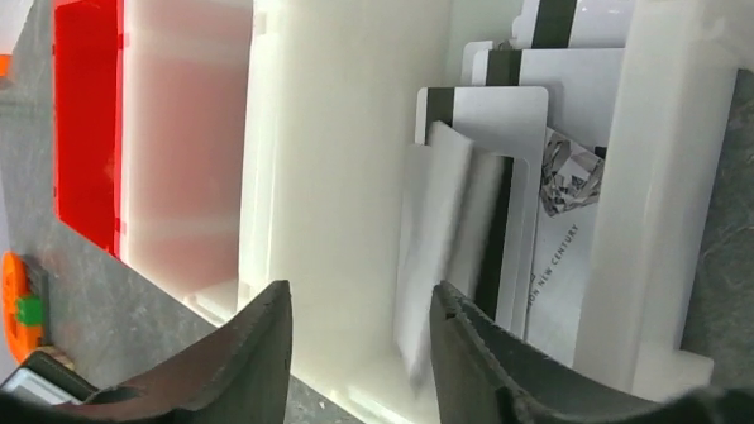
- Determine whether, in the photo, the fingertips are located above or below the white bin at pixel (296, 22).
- Below
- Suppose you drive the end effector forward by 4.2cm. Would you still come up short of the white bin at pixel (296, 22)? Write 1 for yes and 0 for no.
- 1
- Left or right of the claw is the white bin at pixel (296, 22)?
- Left
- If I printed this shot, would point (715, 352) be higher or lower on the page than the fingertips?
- Lower
